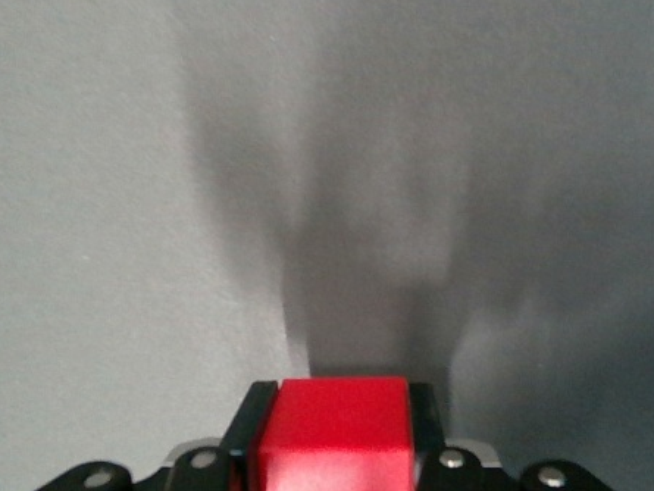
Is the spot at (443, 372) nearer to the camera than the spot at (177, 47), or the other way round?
Comparing how far the spot at (177, 47) and the spot at (443, 372) are from the camera, the nearer is the spot at (177, 47).

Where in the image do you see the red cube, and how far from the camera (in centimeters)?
(334, 465), 12 centimeters

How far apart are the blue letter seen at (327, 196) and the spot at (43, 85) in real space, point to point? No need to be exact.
I can't answer that: there isn't a blue letter in the photo.

